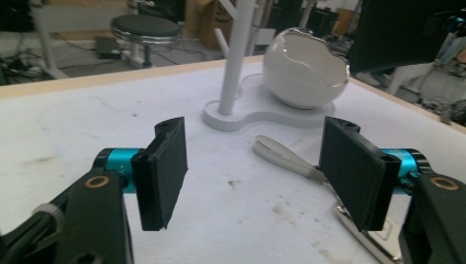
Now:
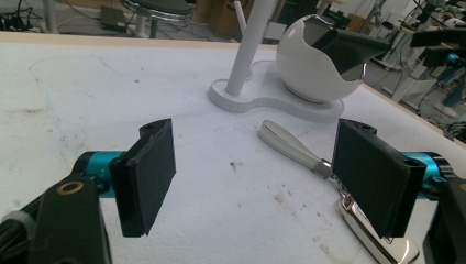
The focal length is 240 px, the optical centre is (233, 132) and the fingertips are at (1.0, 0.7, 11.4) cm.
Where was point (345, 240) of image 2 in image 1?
[344, 242]
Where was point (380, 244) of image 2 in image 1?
[377, 242]
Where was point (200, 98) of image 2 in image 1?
[195, 122]
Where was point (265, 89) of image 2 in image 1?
[256, 104]
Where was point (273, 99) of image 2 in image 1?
[264, 113]
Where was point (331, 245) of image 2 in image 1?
[330, 249]
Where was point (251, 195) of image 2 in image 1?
[250, 210]
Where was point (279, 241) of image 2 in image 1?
[280, 251]
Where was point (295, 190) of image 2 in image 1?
[293, 199]
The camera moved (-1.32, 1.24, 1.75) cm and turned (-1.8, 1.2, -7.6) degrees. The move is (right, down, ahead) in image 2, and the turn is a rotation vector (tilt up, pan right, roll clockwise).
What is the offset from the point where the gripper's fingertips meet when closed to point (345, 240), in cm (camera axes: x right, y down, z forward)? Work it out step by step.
Same point in image 1: (344, 242)
Lens distortion: small
Without the rotation = (344, 242) rotated by (1.8, -1.2, 7.6) degrees = (322, 245)
Disparity in x = 322 - 345 = -23 px
Pixels from centre = 322 - 233 = 89 px
Depth = (focal length * move right - pixels from centre * move ahead) / disparity = (240 * (-1.32) - 89 * 1.75) / (-23) = (-316.8 - 155.75) / (-23) = -472.55 / (-23) = 20.5 cm
Right of the camera ~ 9.8 cm
Down from the camera ~ 9.4 cm
Offset = (right, down, depth) - fingertips = (9.8, 9.4, 20.5) - (1.0, 0.7, 11.4) = (8.8, 8.7, 9.1) cm
Between the fingers? no
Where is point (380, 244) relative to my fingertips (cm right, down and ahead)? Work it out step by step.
Same point in image 1: (377, 242)
Lens distortion: small
Without the rotation = (377, 242) rotated by (1.8, -1.2, 7.6) degrees = (353, 249)
Disparity in x = 353 - 380 = -27 px
Pixels from centre = 353 - 233 = 120 px
Depth = (focal length * move right - pixels from centre * move ahead) / disparity = (240 * (-1.32) - 120 * 1.75) / (-27) = (-316.8 - 210) / (-27) = -526.8 / (-27) = 19.5 cm
Right of the camera ~ 12.2 cm
Down from the camera ~ 9.3 cm
Offset = (right, down, depth) - fingertips = (12.2, 9.3, 19.5) - (1.0, 0.7, 11.4) = (11.2, 8.6, 8.1) cm
Between the fingers? no
